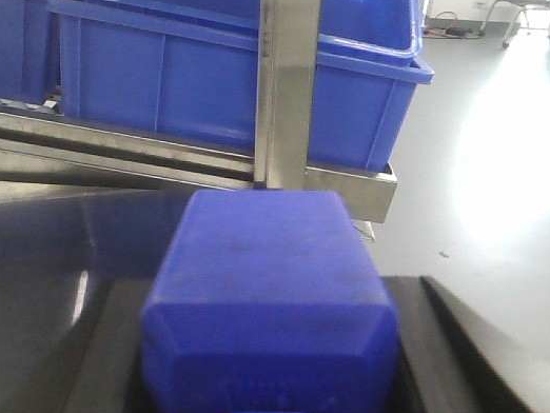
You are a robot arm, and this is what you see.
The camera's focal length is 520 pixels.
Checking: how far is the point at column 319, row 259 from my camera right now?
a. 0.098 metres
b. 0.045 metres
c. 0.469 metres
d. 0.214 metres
a
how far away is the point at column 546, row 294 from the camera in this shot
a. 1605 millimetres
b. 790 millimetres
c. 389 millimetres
a
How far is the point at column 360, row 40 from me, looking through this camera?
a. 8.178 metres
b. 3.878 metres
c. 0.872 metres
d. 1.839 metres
c
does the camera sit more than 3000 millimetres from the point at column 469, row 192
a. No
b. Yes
a
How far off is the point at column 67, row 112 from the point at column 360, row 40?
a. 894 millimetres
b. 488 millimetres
b
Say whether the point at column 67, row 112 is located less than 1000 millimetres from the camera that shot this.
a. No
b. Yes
b
